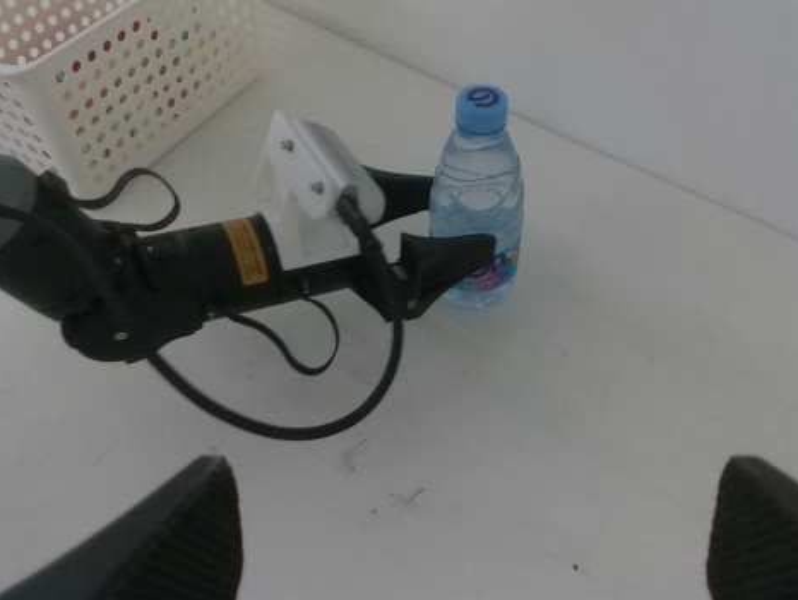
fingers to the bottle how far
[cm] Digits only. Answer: 37.9
